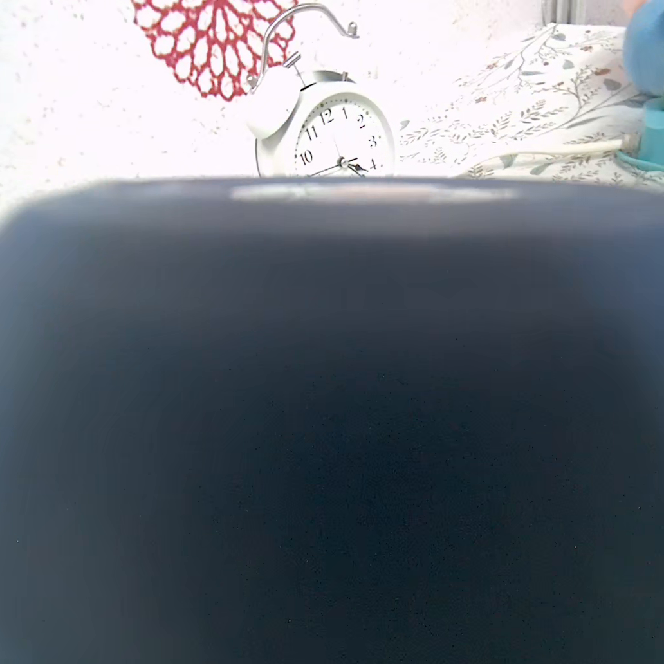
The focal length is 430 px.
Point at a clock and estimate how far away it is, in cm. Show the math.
Location: (315, 119)
Edge pixels: (245, 114), (364, 85)
Span in the image = √((364 - 245)² + (114 - 85)²) = 122 px
Physical span ≈ 8.7 cm
Distance = focal length × physical span / span in the image = 430 × 8.7 / 122 = 30.7 cm
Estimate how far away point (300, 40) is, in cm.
46.9
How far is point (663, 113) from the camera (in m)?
0.326
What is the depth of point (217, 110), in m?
0.461
